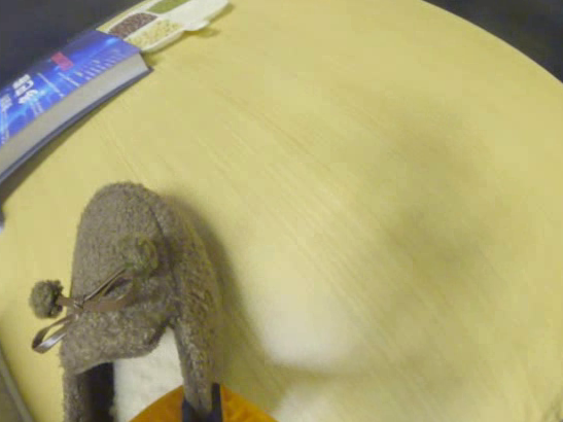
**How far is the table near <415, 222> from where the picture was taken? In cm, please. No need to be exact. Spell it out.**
twenty-two centimetres

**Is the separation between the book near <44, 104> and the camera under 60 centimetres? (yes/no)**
yes

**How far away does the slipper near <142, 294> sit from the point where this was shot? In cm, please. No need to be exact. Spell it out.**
fourteen centimetres

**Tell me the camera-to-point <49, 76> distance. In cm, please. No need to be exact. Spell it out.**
thirty-one centimetres

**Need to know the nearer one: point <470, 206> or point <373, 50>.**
point <470, 206>

